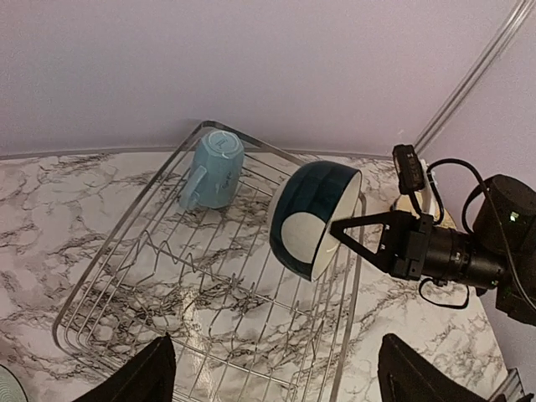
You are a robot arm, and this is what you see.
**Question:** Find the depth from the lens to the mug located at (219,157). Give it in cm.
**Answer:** about 38.0 cm

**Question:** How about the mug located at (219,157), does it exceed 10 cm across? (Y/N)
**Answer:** N

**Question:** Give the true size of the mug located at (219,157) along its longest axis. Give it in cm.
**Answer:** about 12.4 cm

